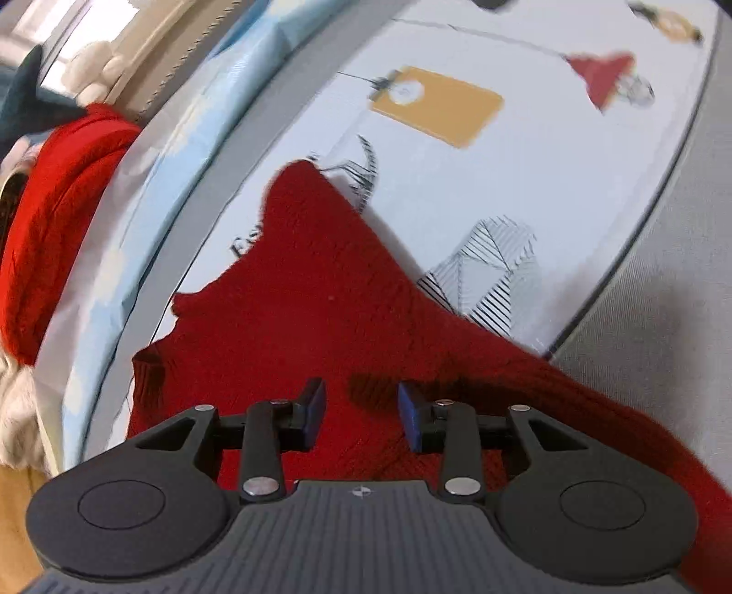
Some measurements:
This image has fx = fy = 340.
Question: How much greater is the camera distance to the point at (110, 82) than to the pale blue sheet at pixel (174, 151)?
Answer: 7.8 inches

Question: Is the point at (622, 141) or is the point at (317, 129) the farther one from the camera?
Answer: the point at (317, 129)

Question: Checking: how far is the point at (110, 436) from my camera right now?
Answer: 17.0 inches

